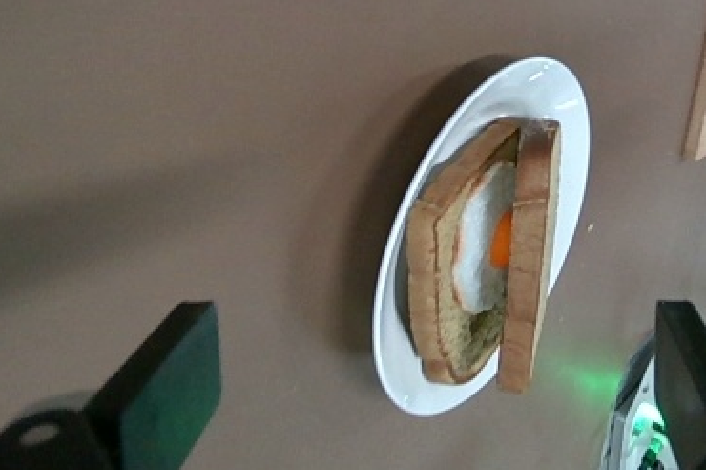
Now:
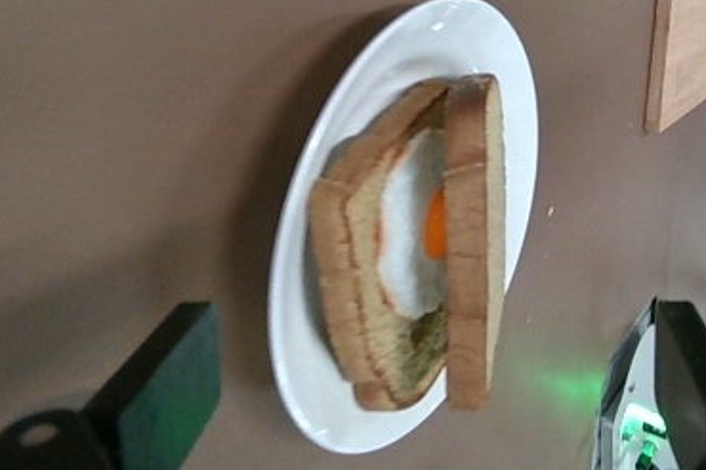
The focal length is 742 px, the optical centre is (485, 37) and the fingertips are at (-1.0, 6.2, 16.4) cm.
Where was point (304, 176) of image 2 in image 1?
[408, 200]
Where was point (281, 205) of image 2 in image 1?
[392, 223]
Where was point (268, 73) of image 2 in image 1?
[385, 115]
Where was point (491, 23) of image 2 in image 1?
[560, 80]
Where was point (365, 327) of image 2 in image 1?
[439, 317]
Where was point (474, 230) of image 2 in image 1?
[532, 252]
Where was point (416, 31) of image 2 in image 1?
[500, 87]
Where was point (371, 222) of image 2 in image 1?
[452, 236]
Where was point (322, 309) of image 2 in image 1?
[407, 300]
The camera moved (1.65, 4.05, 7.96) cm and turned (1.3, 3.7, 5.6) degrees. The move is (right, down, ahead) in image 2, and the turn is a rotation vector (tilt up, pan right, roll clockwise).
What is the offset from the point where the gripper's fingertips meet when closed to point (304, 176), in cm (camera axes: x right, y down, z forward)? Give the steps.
Match in image 1: (408, 200)
Lens distortion: small
With the camera's turn undone = (408, 200) rotated by (-1.3, -3.7, -5.6) degrees = (376, 228)
Disparity in x = 376 - 304 = 72 px
Pixels from centre = 376 - 485 = -109 px
Depth = (focal length × move right - pixels from centre × move ahead) / disparity = (742 × 1.65 - (-109) × 7.96) / 72 = (1224.3 - (-867.64)) / 72 = 2091.94 / 72 = 29.1 cm
Right of the camera = (x - centre x) × depth / focal length = (304 - 485) × 29.1 / 742 = -7.1 cm
Down from the camera = (y - centre y) × depth / focal length = (176 - 37) × 29.1 / 742 = 5.5 cm
Offset = (right, down, depth) - fingertips = (-7.1, 5.5, 29.1) - (-1.0, 6.2, 16.4) = (-6.1, -0.7, 12.7) cm
Between the fingers? no
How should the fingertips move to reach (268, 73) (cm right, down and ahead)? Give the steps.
Match in image 1: (385, 115)
Lens distortion: small
With the camera's turn undone = (385, 115) rotated by (-1.3, -3.7, -5.6) degrees = (345, 145)
Disparity in x = 345 - 268 = 77 px
Pixels from centre = 345 - 485 = -140 px
Depth = (focal length × move right - pixels from centre × move ahead) / disparity = (742 × 1.65 - (-140) × 7.96) / 77 = (1224.3 - (-1114.4)) / 77 = 2338.7 / 77 = 30.4 cm
Right of the camera = (x - centre x) × depth / focal length = (268 - 485) × 30.4 / 742 = -8.9 cm
Down from the camera = (y - centre y) × depth / focal length = (73 - 37) × 30.4 / 742 = 1.5 cm
Offset = (right, down, depth) - fingertips = (-8.9, 1.5, 30.4) - (-1.0, 6.2, 16.4) = (-7.9, -4.7, 14.0) cm
Between the fingers? no
